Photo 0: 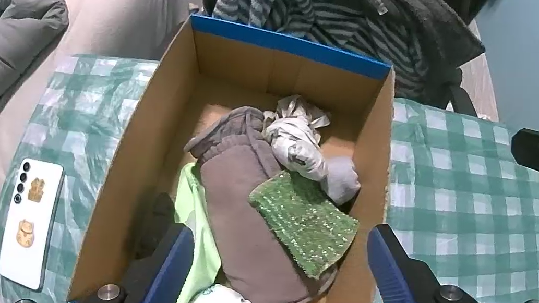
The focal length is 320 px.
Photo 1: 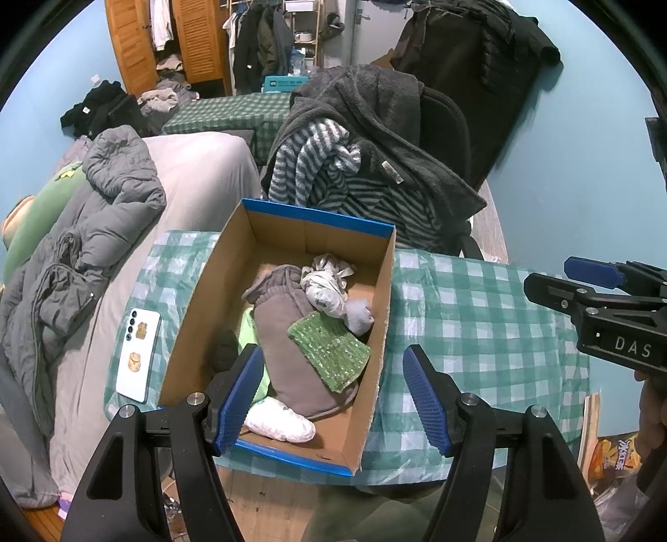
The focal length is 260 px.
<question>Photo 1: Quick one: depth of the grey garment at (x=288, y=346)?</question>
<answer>The camera is separated from the grey garment at (x=288, y=346) by 31.2 cm.</answer>
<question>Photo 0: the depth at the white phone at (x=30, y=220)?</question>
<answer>The range from the camera to the white phone at (x=30, y=220) is 29.5 cm.</answer>
